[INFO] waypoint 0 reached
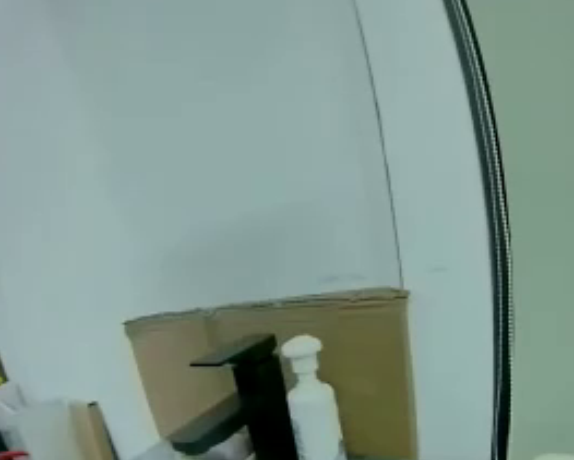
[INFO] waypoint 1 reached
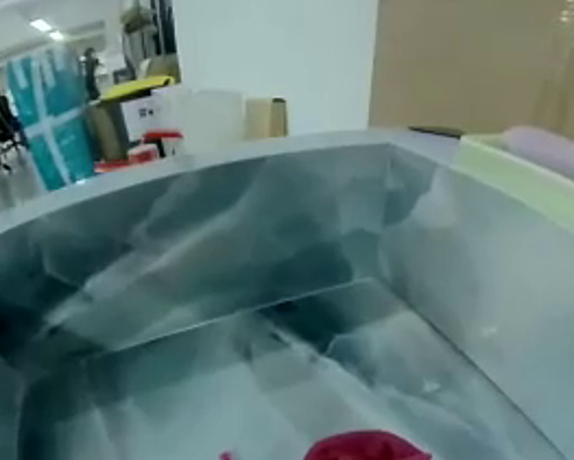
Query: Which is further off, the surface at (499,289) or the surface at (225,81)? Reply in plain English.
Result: In terms of distance to the camera, between the surface at (499,289) and the surface at (225,81) the larger belongs to the surface at (225,81).
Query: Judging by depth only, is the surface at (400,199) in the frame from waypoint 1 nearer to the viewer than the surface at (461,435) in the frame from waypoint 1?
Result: no
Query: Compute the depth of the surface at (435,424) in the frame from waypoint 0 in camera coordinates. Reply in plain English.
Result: The camera's distance to the surface at (435,424) in the frame from waypoint 0 comes out to 31.1 centimeters.
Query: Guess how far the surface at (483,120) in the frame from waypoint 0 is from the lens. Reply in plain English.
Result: In camera coordinates, the surface at (483,120) in the frame from waypoint 0 has a depth of 31.7 centimeters.
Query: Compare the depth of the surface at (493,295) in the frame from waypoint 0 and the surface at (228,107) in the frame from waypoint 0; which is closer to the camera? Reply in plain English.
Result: In the depth comparison of the surface at (493,295) in the frame from waypoint 0 and the surface at (228,107) in the frame from waypoint 0, the closer one is the surface at (493,295) in the frame from waypoint 0.
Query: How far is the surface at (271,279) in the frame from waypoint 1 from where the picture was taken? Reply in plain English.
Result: The distance between the lens and the surface at (271,279) in the frame from waypoint 1 is 28.2 centimeters.
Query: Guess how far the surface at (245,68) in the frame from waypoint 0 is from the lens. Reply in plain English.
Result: The surface at (245,68) in the frame from waypoint 0 appears at a camera distance of 51.0 centimeters.
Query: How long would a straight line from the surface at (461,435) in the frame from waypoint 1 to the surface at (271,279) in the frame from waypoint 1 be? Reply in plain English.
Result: Going straight from the surface at (461,435) in the frame from waypoint 1 to the surface at (271,279) in the frame from waypoint 1 covers 19.3 centimeters.
